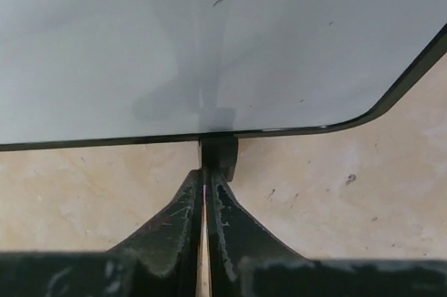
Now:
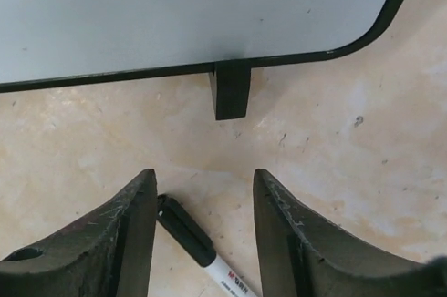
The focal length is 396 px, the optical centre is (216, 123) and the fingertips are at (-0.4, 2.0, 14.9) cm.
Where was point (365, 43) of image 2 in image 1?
[362, 122]
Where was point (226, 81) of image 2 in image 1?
[212, 148]
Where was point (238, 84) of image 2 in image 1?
[224, 151]
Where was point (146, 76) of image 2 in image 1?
[132, 142]
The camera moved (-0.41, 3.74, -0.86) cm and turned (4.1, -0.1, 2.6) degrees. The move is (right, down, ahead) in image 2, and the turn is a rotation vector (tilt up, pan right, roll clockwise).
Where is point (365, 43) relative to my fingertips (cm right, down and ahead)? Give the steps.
In image 1: (362, 122)
Lens distortion: small
With the camera's turn undone = (362, 122) rotated by (-4.1, 0.1, -2.6) degrees = (363, 144)
Shift in y = 144 - 43 = 101 px
Pixels from centre = 144 - 123 = 21 px
Depth = (focal length × move down - pixels from centre × move ahead) / shift = (396 × 3.74 - 21 × (-0.86)) / 101 = (1481.04 - (-18.06)) / 101 = 1499.1 / 101 = 14.8 cm
Right of the camera = (x - centre x) × depth / focal length = (365 - 216) × 14.8 / 396 = 5.6 cm
Down from the camera = (y - centre y) × depth / focal length = (43 - 123) × 14.8 / 396 = -3.0 cm
From the fingertips = (right, down, depth) - fingertips = (5.6, -3.0, 14.8) - (-0.4, 2.0, 14.9) = (6.0, -5.0, -0.1) cm
Between the fingers? no
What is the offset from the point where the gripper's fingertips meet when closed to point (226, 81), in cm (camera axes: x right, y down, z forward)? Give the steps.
In image 1: (212, 148)
Lens distortion: small
With the camera's turn undone = (212, 148) rotated by (-4.1, 0.1, -2.6) degrees = (214, 177)
Shift in y = 177 - 81 = 96 px
Pixels from centre = 177 - 123 = 54 px
Depth = (focal length × move down - pixels from centre × move ahead) / shift = (396 × 3.74 - 54 × (-0.86)) / 96 = (1481.04 - (-46.44)) / 96 = 1527.48 / 96 = 15.9 cm
Right of the camera = (x - centre x) × depth / focal length = (226 - 216) × 15.9 / 396 = 0.4 cm
Down from the camera = (y - centre y) × depth / focal length = (81 - 123) × 15.9 / 396 = -1.7 cm
From the fingertips = (right, down, depth) - fingertips = (0.4, -1.7, 15.9) - (-0.4, 2.0, 14.9) = (0.8, -3.7, 1.0) cm
Between the fingers? no
